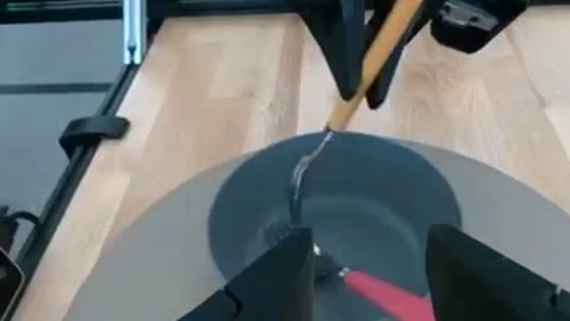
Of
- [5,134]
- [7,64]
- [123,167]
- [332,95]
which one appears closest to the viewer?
[123,167]

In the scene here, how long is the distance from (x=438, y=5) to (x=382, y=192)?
17.0 cm

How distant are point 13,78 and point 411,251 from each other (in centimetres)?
260.0

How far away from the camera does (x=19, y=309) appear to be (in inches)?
14.39

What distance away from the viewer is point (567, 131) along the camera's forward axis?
0.449m

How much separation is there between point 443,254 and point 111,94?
0.530 meters

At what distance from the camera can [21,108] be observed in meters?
2.298

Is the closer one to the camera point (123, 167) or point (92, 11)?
point (123, 167)

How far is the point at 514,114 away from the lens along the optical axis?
47.5 centimetres

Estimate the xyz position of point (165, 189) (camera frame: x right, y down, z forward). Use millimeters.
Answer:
(-102, 25, 443)

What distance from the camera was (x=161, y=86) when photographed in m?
0.566

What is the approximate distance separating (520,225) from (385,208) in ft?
0.344

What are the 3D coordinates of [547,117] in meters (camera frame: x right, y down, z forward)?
(0.253, -0.041, 0.467)

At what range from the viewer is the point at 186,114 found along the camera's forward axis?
0.524m

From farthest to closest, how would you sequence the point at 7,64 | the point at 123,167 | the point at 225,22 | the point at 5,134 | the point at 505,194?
the point at 7,64 > the point at 5,134 > the point at 225,22 > the point at 123,167 > the point at 505,194

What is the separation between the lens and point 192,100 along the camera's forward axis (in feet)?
1.770

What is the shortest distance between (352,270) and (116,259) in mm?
179

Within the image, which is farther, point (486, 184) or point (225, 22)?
point (225, 22)

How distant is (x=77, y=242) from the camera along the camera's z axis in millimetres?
407

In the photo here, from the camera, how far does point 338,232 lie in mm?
384

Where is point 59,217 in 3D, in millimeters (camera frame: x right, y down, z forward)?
(-186, 47, 430)

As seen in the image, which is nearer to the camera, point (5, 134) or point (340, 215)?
point (340, 215)

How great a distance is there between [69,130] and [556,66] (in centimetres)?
51.4
